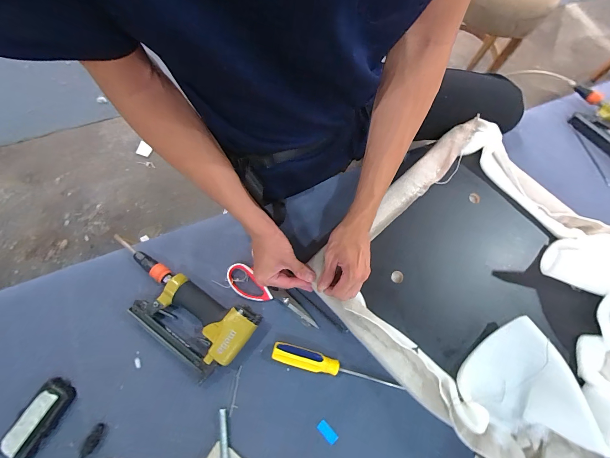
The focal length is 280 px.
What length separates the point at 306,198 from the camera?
23.11 inches

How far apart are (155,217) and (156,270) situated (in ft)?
3.156

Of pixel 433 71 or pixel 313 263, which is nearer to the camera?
pixel 433 71

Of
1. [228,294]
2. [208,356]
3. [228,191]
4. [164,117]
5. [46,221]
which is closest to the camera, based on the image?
[164,117]

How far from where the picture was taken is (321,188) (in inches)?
23.39

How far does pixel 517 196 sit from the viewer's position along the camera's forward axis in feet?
1.736

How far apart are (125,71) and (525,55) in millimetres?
2548

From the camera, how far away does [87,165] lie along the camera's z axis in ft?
4.780

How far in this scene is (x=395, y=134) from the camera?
1.216ft

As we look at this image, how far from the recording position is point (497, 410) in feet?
1.341

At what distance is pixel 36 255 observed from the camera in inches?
51.92

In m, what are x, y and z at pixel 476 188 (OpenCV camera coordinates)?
(0.329, -0.077, 0.538)

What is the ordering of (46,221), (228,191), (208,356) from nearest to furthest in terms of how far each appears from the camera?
1. (228,191)
2. (208,356)
3. (46,221)

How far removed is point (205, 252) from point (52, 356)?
0.306 m

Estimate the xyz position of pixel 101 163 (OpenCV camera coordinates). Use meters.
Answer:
(-1.049, -0.337, 1.445)

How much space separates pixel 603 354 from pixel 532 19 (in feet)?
4.479

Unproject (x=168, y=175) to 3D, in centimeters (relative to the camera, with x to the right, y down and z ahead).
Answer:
(-68.2, -26.6, 139.9)

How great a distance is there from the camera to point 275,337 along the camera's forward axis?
0.494 metres

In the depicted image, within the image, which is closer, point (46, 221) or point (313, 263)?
point (313, 263)

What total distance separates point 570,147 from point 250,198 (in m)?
0.764

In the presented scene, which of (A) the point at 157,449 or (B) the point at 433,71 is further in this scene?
(A) the point at 157,449

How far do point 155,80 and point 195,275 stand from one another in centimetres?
32.9

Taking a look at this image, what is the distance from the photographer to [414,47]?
0.317m
